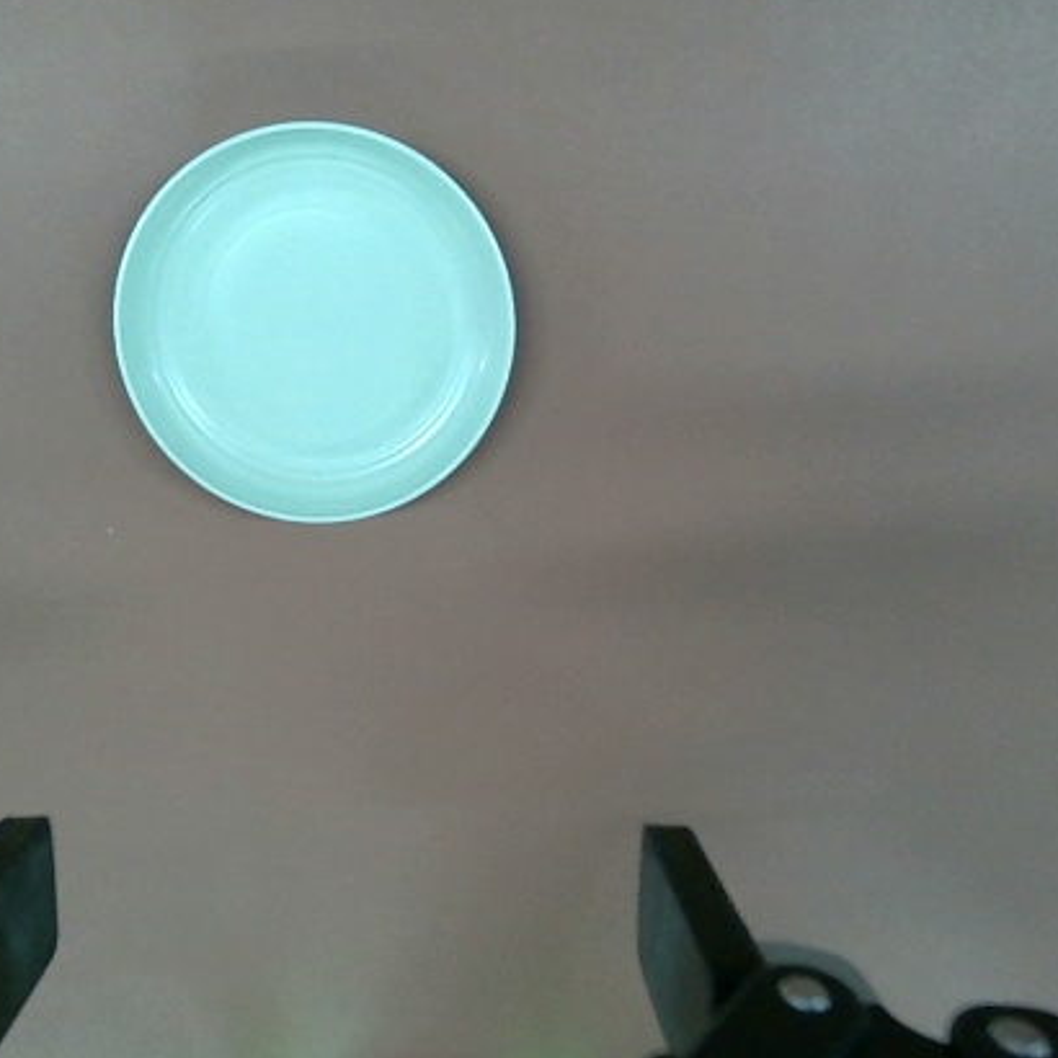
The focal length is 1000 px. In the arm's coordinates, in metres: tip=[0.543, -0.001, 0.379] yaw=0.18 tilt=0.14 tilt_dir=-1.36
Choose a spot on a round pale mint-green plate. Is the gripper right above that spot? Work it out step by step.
Round pale mint-green plate: pixel (316, 313)
Spot straight below the gripper: (390, 418)
Gap right in the image ≈ -0.038 m
Gap up in the image ≈ 0.056 m
Image right, in the arm's axes = (cos(yaw), sin(yaw)) = (cos(0.18), sin(0.18)) = (0.984, 0.179)
Image up, in the arm's axes = (-sin(yaw), cos(yaw)) = (-0.179, 0.984)
Move = gap right * image right + gap up * image up = -0.038 * (0.984, 0.179) + 0.056 * (-0.179, 0.984) = (-0.047, 0.048) m
New position = tip + move = (0.543, -0.001) + (-0.047, 0.048) = (0.496, 0.047) m
Distance to move = sqrt((-0.047)^2 + 0.048^2) = 0.067 m
Lined up (within 0.02 m)? 0.067 >= 0.02, so no
